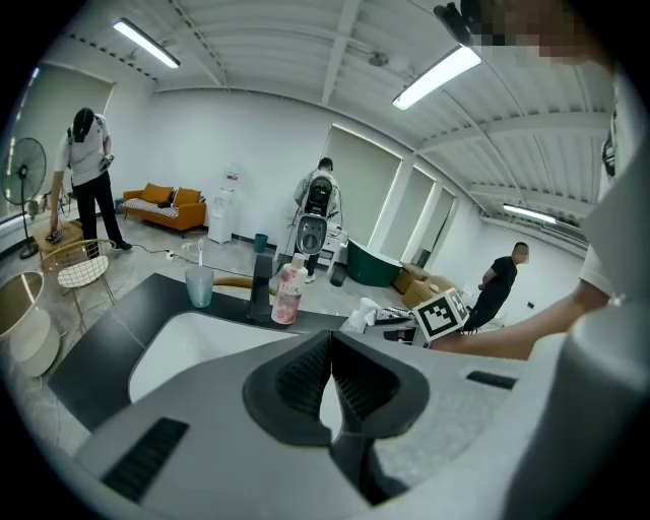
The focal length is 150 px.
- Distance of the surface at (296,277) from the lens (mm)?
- 377 mm.
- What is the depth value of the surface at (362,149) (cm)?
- 245.1 cm.
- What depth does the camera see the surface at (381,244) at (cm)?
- 307.5 cm.
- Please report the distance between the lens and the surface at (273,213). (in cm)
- 257.5 cm.
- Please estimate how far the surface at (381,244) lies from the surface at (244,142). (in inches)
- 125.9 in.
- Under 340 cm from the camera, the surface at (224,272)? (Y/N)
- Y.
